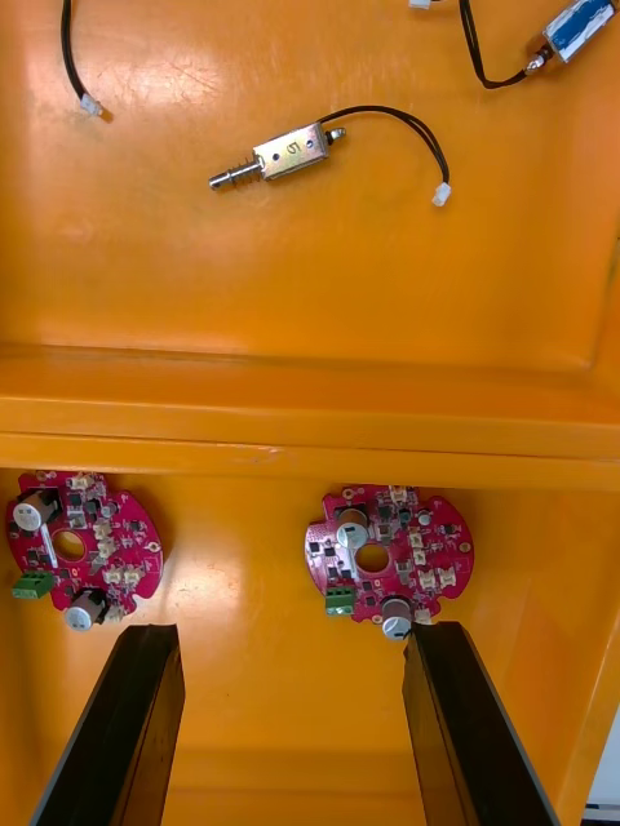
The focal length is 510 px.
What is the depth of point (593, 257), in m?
0.240
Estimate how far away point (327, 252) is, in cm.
23.8
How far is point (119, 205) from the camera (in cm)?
23.0
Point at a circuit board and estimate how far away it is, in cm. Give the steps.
Position in the image: (364, 549)
Endpoints: (306, 554), (473, 554)
Span in the image = 473 - 306 = 167 px
Physical span: about 9.0 cm
Distance from the camera = focal length * physical span / span in the image = 510 * 9.0 / 167 = 27.5 cm
